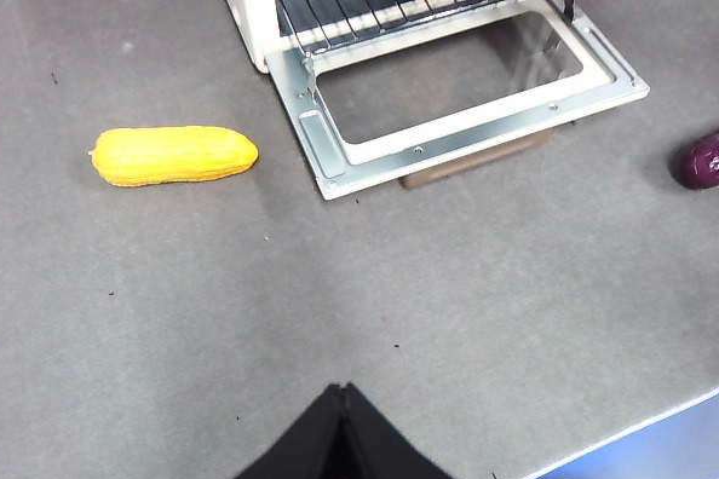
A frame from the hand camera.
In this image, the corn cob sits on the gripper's left.
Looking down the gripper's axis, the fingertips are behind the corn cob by 14 in.
